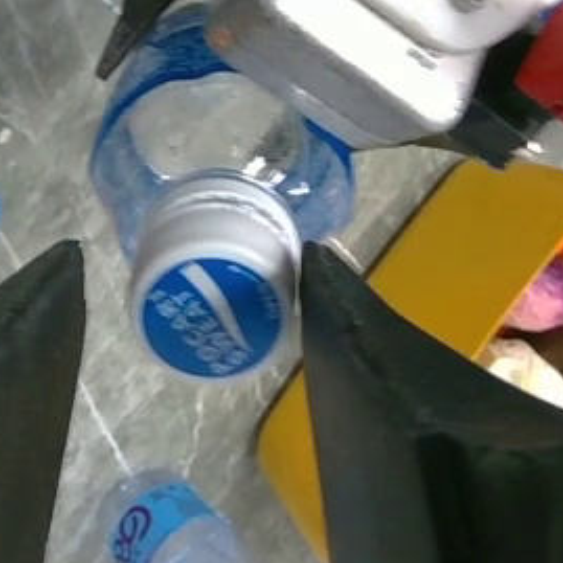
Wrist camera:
Question: Moving straight at a fixed speed, which of the blue label at 210,310 or the bottle at 176,551 would take the camera more seconds to touch?
Answer: the bottle

Question: Nudging the bottle at 176,551 so it sits further from the image's vertical centre line means moving it which way, right or left?
Answer: left

